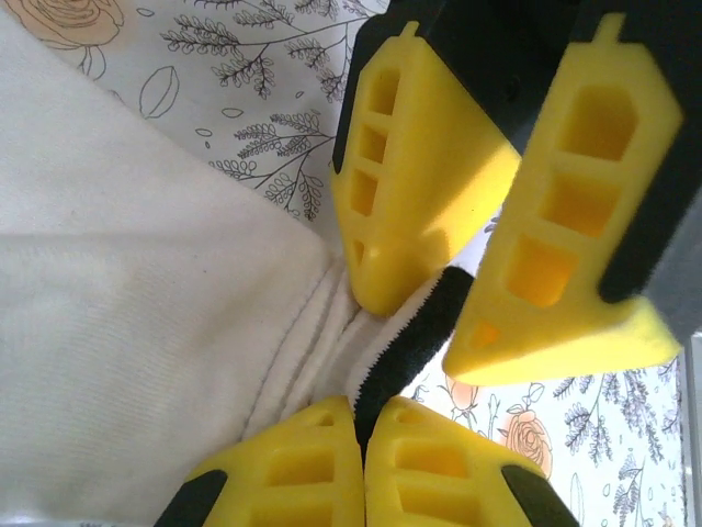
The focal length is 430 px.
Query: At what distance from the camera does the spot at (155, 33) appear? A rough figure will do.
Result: approx. 0.12 m
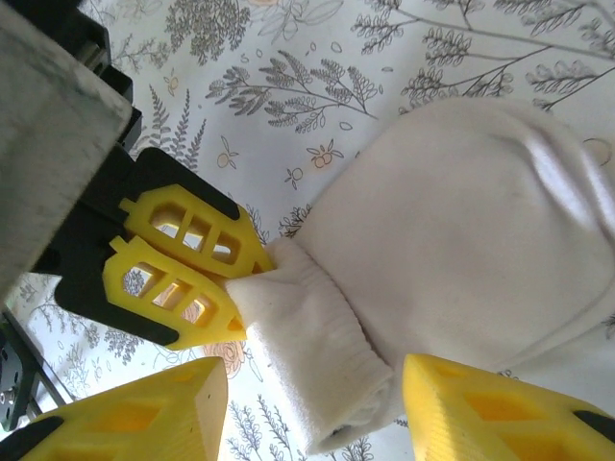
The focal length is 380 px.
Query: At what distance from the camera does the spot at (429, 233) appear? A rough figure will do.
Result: approx. 0.13 m
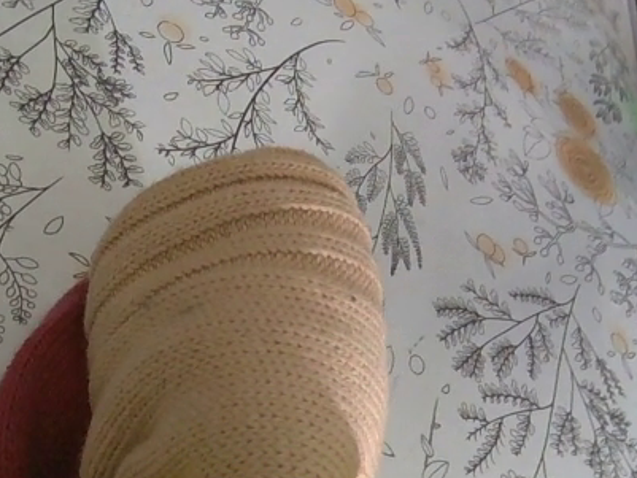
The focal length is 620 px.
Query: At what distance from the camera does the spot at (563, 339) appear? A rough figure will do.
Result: approx. 0.23 m
